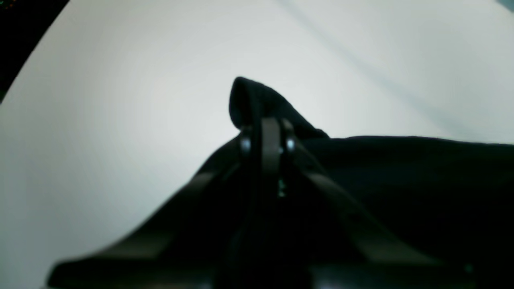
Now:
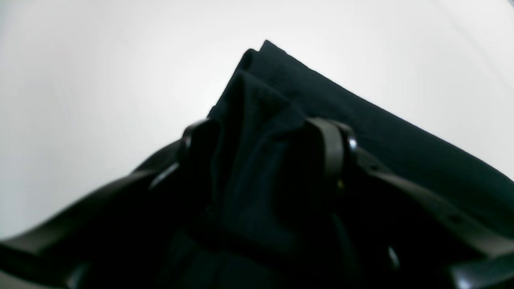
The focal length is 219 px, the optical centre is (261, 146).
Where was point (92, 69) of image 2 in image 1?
out of view
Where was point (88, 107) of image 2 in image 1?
out of view
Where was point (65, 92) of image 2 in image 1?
out of view
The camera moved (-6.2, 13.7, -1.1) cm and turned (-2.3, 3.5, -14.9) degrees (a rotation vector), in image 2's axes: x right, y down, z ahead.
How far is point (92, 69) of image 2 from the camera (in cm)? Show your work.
In image 1: out of view, so can't triangulate
Depth ≈ 13.8 cm
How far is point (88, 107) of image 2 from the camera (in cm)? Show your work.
In image 1: out of view, so can't triangulate
Depth ≈ 13.2 cm
